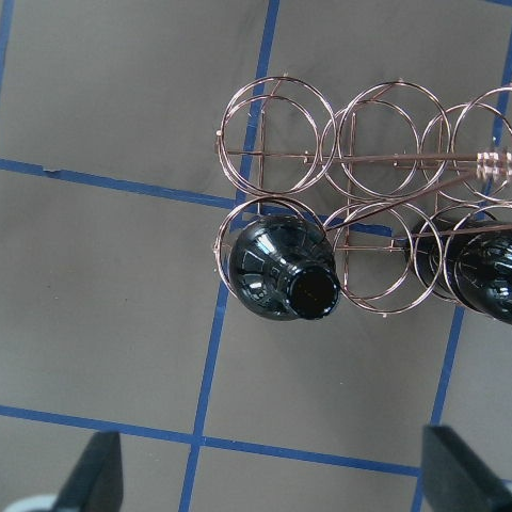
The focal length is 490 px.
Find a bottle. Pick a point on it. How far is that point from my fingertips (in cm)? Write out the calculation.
Where the fingertips would meet: at (269, 438), depth: about 16.0 cm
Bottle: at (270, 248), depth: about 31.3 cm
Forward = object depth - fingertip depth = 31.3 - 16.0 = 15.3 cm
Right of the fingertips: about 1.1 cm
Down from the fingertips: about -6.3 cm
Total distance = sqrt(forward^2 + right^2 + down^2) = sqrt(15.3^2 + 1.1^2 + (-6.3)^2) = 16.6 cm
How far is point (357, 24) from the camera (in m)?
0.466
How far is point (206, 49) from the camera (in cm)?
46.2
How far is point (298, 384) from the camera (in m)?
0.493
